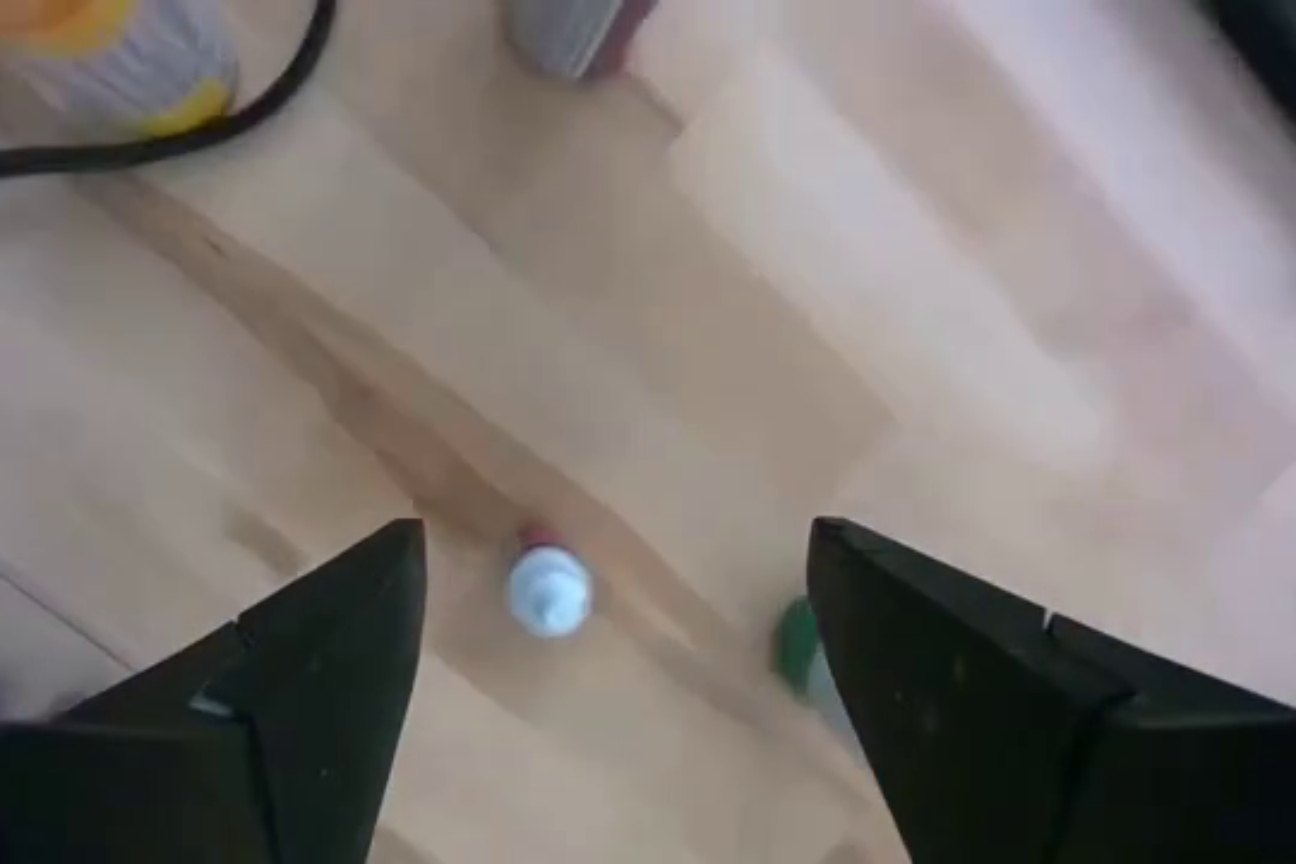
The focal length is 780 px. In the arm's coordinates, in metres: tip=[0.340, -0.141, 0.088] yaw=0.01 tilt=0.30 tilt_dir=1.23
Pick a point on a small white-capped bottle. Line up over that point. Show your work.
Small white-capped bottle: pixel (548, 591)
Spot straight below the gripper: (564, 474)
Offset right in the picture ≈ -0.007 m
Offset up in the picture ≈ -0.020 m
Picture right, in the arm's axes = (cos(yaw), sin(yaw)) = (cos(0.01), sin(0.01)) = (1.000, 0.010)
Picture up, in the arm's axes = (-sin(yaw), cos(yaw)) = (-0.010, 1.000)
Move = offset right * picture right + offset up * picture up = -0.007 * (1.000, 0.010) + (-0.020) * (-0.010, 1.000) = (-0.007, -0.020) m
Target = tip + move = (0.340, -0.141) + (-0.007, -0.020) = (0.333, -0.161) m
Distance to move = sqrt((-0.007)^2 + (-0.020)^2) = 0.021 m
Lined up already (within 0.02 m)? 0.021 >= 0.02, so no
